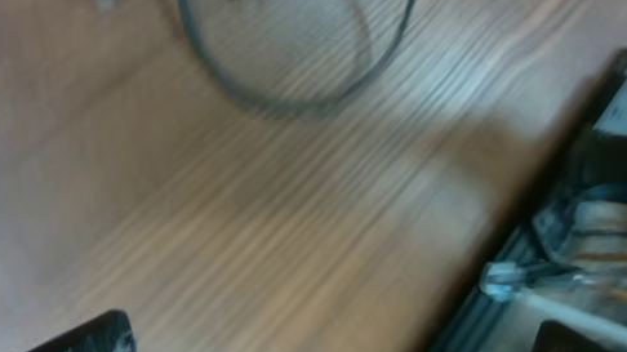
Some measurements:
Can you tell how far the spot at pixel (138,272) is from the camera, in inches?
The camera is 8.4 inches from the spot at pixel (138,272).
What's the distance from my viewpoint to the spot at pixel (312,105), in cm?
Close to 24.9 centimetres.
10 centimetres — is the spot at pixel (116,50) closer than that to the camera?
no
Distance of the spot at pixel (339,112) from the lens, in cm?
It's roughly 25.9 centimetres from the lens.
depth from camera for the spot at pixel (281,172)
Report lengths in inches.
9.6 inches from the camera.
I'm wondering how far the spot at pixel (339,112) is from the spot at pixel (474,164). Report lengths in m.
About 0.138 metres apart.
